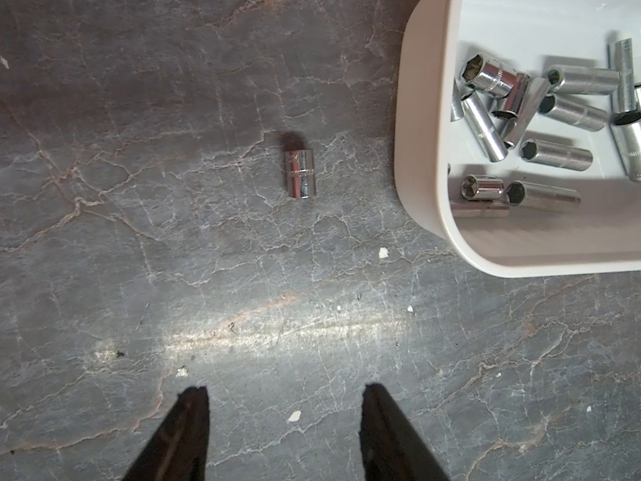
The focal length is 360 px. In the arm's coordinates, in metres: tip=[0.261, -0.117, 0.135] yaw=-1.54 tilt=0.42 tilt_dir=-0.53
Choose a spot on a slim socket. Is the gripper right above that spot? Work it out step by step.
Slim socket: at (540, 152)
Going straight down, the gripper lands at: (234, 263)
Gap right in the picture ≈ 0.204 m
Gap up in the picture ≈ 0.062 m
Picture right, in the arm's axes = (cos(yaw), sin(yaw)) = (cos(-1.54), sin(-1.54)) = (0.031, -1.000)
Picture up, in the arm's axes = (-sin(yaw), cos(yaw)) = (1.000, 0.031)
Move = gap right * picture right + gap up * picture up = 0.204 * (0.031, -1.000) + 0.062 * (1.000, 0.031) = (0.068, -0.202) m
Target = tip + move = (0.261, -0.117) + (0.068, -0.202) = (0.329, -0.319) m
Length of the move = sqrt(0.068^2 + (-0.202)^2) = 0.213 m
Lined up (within 0.02 m)? 0.213 >= 0.02, so no
